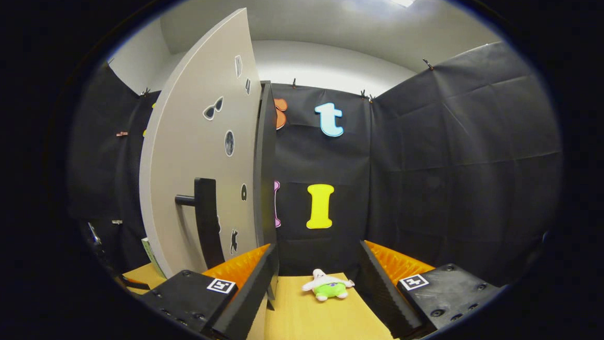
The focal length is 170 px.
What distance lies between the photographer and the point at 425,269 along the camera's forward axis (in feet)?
0.220

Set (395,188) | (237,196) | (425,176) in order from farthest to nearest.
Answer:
(395,188) → (425,176) → (237,196)

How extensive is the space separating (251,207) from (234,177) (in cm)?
15.5

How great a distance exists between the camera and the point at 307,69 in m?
1.116

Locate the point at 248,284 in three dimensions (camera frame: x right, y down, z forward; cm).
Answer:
(-3.5, 8.1, 7.8)

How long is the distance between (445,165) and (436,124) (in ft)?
0.791

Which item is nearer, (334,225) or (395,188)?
(395,188)

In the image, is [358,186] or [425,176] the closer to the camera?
[425,176]

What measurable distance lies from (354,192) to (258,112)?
0.886m

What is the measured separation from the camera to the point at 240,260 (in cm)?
10.8

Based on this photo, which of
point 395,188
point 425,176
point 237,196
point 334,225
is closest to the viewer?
point 237,196

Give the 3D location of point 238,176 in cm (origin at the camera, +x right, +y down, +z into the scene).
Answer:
(-12.2, 1.4, 30.3)

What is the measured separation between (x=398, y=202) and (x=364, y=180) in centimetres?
33.0

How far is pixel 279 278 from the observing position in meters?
0.738

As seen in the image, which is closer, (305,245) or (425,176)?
(425,176)

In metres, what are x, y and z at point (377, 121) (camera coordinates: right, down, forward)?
(0.558, -0.415, 1.111)

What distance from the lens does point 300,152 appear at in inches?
40.47

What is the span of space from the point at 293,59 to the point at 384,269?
150.7cm

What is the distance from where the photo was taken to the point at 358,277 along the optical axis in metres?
1.048

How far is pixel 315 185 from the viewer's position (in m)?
1.039

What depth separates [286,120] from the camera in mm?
1009

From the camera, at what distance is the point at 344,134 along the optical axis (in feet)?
3.653

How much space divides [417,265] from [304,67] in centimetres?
145.2
